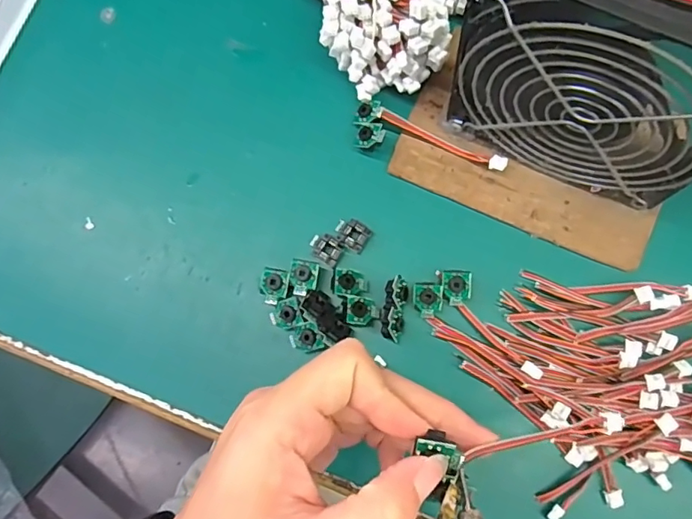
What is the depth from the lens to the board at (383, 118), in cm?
28.3
